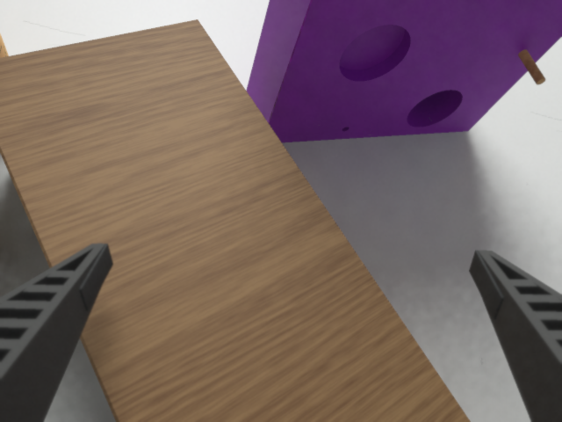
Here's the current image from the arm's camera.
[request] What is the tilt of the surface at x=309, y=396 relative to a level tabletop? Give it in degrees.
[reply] 0°.
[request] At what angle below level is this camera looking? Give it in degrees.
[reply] 58°.
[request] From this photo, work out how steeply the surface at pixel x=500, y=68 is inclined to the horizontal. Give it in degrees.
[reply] 90°.
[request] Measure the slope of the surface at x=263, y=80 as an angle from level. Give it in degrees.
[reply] 90°.
